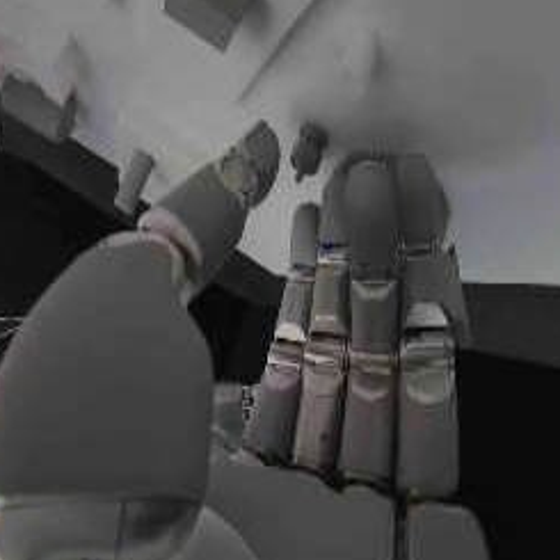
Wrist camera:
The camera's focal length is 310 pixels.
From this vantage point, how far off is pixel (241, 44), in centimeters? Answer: 9.8
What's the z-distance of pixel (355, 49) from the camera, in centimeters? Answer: 8.6
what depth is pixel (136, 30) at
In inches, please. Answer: 4.5
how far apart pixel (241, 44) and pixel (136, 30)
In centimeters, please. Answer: 5.8
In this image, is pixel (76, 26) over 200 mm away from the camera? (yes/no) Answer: No.
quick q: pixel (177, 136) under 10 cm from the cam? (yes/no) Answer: No.
